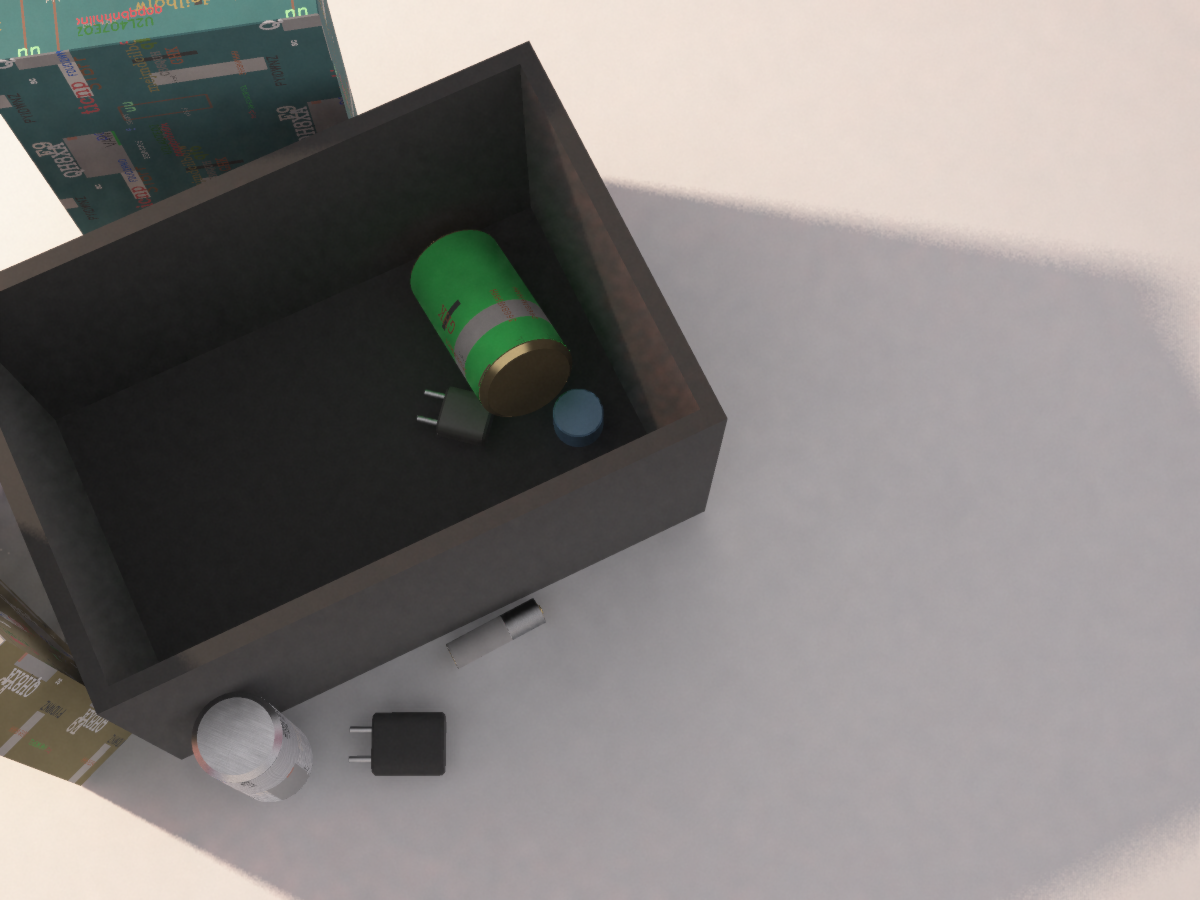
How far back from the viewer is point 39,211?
1.334 m

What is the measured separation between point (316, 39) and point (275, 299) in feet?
0.786

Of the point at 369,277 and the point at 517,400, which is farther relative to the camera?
the point at 369,277

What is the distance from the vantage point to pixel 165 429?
128.9cm

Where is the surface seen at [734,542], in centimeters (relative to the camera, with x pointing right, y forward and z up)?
(9.0, 127.3, -6.2)

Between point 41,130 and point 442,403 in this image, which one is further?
point 442,403

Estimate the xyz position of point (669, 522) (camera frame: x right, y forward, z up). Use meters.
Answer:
(0.046, 1.258, -0.048)

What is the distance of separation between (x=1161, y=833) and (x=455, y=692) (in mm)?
465

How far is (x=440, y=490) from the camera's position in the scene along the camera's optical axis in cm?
127.8

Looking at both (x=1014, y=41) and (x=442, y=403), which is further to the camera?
(x=1014, y=41)

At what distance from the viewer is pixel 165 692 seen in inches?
41.17

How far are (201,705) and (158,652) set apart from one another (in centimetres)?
14.5

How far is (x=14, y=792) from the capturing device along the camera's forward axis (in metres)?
1.226

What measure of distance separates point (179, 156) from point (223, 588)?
0.284m

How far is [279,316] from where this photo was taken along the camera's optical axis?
1305 millimetres

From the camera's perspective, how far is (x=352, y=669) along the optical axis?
1.220 metres

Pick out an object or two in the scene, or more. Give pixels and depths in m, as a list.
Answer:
- battery [496, 633]: 1.237 m

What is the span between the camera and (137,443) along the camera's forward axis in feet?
4.219
